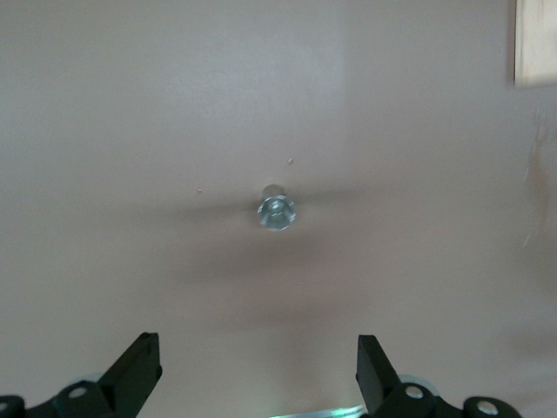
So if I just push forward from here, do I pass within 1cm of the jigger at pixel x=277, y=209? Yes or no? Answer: no
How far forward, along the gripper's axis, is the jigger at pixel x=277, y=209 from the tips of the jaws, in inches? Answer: 15.8in forward.
